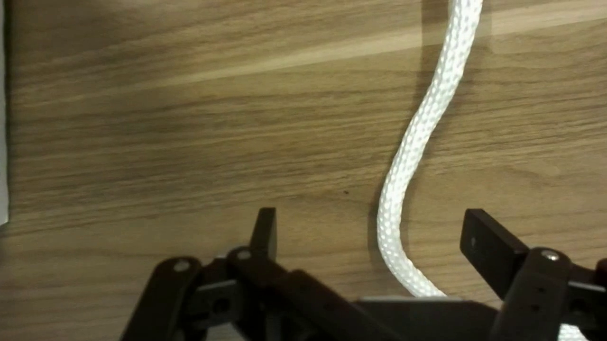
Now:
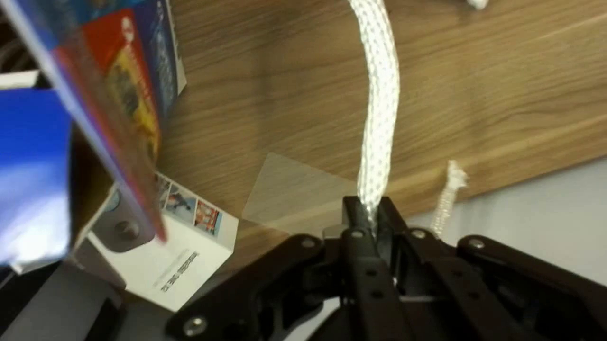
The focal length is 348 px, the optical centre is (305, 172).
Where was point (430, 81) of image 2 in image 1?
hidden
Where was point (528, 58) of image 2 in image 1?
hidden
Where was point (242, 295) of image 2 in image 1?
on the gripper
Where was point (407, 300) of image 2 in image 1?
on the gripper
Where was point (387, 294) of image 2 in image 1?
on the gripper
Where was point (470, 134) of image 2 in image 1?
out of view
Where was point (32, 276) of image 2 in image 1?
out of view
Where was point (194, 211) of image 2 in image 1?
out of view
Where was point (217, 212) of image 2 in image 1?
out of view
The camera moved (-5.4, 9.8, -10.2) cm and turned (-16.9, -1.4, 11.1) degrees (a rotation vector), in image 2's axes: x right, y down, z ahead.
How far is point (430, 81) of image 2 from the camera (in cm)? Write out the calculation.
Match in image 1: hidden, so can't triangulate
Estimated depth: about 34.4 cm
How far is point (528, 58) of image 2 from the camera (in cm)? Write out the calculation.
Match in image 1: hidden, so can't triangulate
Estimated depth: about 33.7 cm
